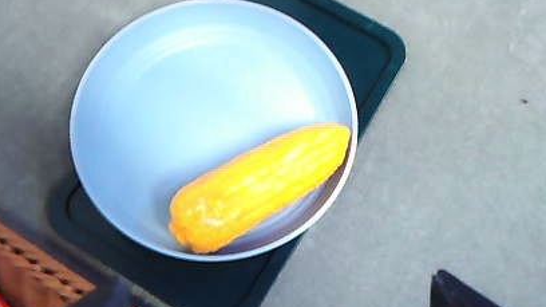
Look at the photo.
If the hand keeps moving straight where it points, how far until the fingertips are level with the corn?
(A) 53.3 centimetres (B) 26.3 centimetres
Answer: (B) 26.3 centimetres
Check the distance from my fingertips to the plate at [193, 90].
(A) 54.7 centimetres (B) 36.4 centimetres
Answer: (B) 36.4 centimetres
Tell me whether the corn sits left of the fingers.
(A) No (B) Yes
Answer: (B) Yes
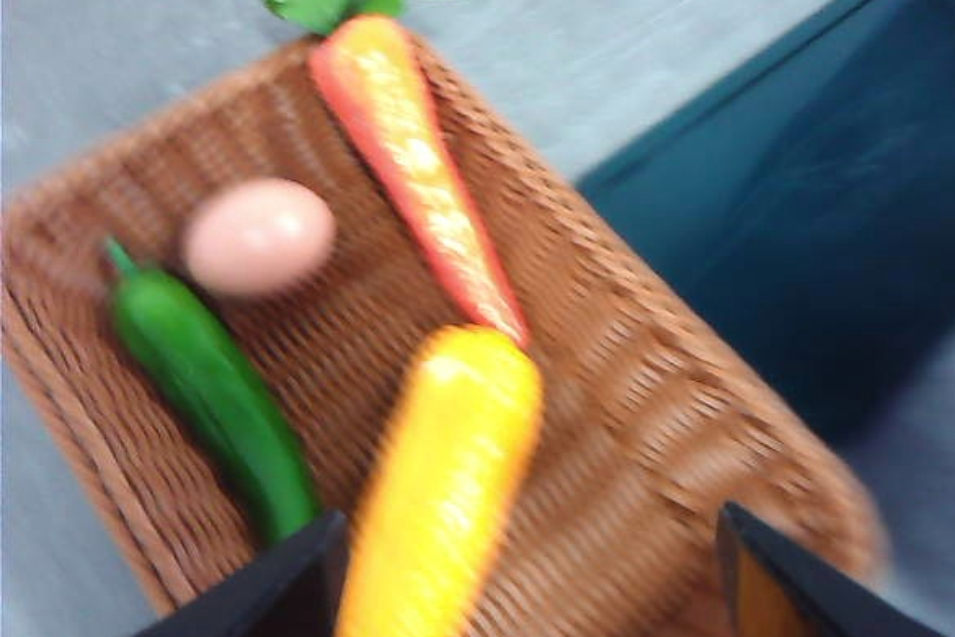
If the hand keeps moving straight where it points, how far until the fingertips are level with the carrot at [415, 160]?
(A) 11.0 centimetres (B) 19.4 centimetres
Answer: (B) 19.4 centimetres
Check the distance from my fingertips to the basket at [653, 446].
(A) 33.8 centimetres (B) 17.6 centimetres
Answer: (B) 17.6 centimetres
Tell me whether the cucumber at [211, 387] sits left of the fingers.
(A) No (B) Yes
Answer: (B) Yes
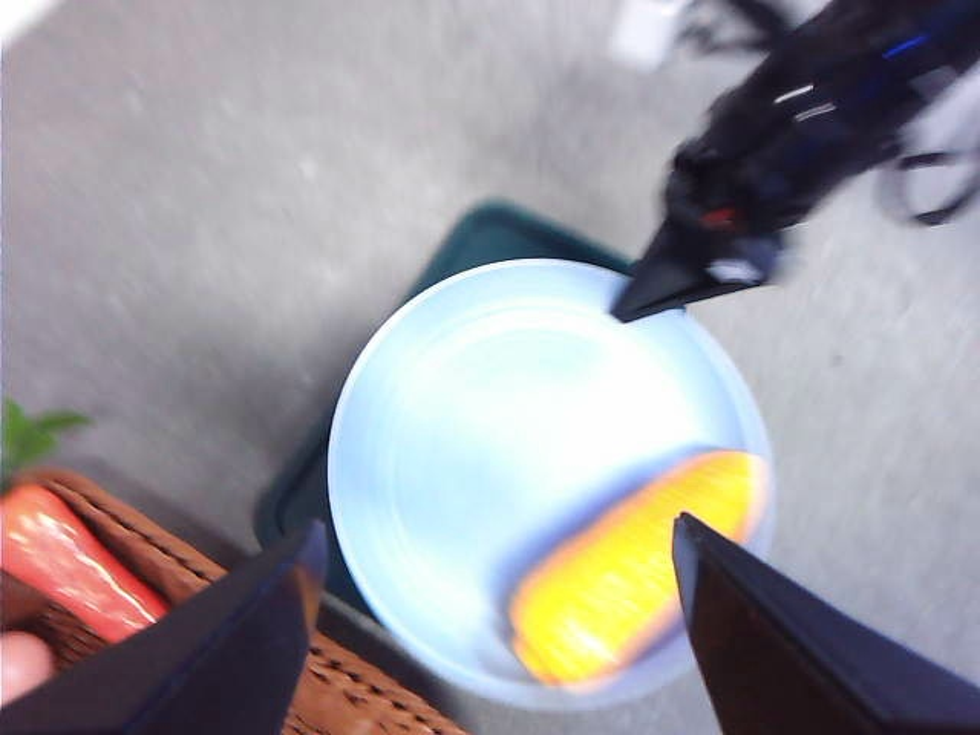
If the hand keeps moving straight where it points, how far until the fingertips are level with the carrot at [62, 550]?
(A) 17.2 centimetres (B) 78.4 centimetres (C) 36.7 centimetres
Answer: (A) 17.2 centimetres
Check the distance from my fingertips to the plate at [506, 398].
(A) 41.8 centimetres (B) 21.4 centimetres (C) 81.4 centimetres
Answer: (B) 21.4 centimetres
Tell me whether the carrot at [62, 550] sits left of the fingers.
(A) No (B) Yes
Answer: (B) Yes
